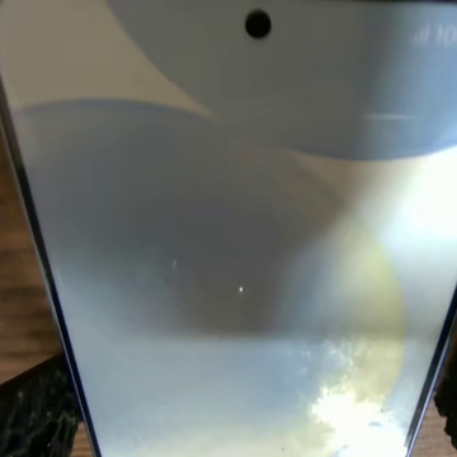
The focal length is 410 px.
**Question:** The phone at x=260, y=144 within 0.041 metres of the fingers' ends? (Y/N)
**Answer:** N

